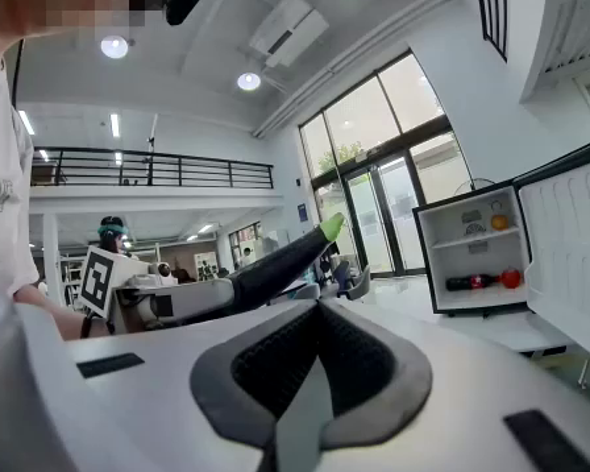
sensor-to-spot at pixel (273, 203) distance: 5.35 meters.
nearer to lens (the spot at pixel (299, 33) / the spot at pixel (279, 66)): The spot at pixel (299, 33).
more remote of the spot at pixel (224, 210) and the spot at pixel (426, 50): The spot at pixel (224, 210).
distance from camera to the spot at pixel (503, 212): 0.57 meters.
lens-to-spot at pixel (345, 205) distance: 4.35 meters.
